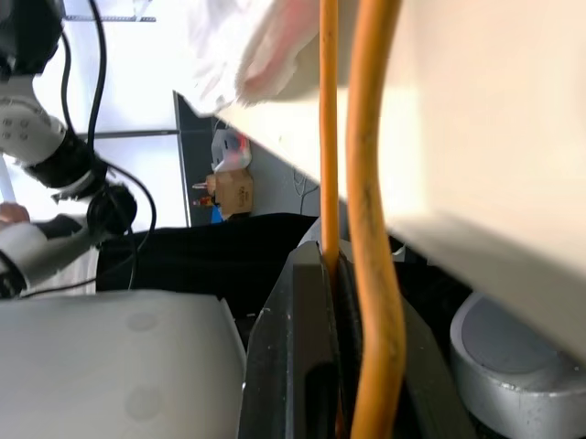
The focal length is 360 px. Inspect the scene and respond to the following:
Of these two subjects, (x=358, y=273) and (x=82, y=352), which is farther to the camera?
(x=82, y=352)

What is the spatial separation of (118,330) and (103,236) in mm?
191

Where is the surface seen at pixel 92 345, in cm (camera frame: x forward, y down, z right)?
(24.6, 8.6, -13.4)

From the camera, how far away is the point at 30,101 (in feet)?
1.097

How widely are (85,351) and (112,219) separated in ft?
0.676

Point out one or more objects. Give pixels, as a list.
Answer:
- wire (371, 183)

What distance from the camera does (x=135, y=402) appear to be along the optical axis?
0.697 feet

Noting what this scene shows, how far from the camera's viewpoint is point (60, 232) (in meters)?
0.379

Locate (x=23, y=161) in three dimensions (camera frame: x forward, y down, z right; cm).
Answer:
(35.8, -5.8, -26.6)

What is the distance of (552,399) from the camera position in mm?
173

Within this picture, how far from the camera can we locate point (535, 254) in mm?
100

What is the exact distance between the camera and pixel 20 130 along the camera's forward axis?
0.334 metres

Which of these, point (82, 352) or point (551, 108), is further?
point (82, 352)

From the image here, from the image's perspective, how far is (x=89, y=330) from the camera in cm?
25.7

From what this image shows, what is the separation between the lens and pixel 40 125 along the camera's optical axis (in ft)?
1.137

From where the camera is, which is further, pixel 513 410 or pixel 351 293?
pixel 513 410

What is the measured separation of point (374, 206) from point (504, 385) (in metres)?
0.180
